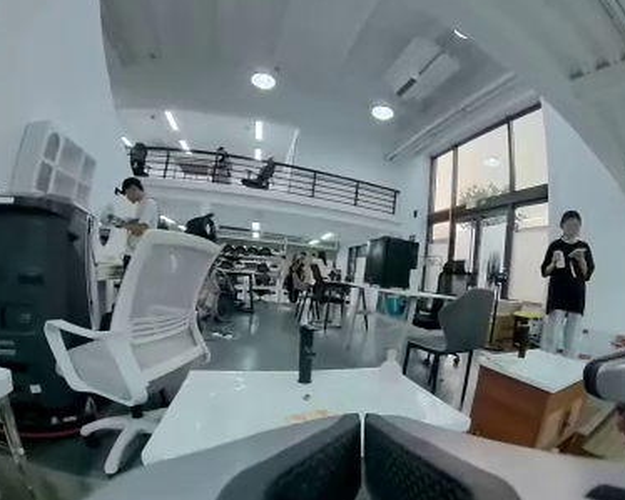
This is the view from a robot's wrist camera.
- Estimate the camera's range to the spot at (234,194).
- I'd estimate 5997mm.
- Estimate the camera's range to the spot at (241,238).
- I'd estimate 6411mm.
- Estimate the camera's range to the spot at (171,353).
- I'd estimate 859mm.
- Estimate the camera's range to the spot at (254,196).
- I'd estimate 6085mm.
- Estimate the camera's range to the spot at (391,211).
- I'd estimate 6870mm.
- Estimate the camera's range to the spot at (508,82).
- I'd estimate 3332mm.
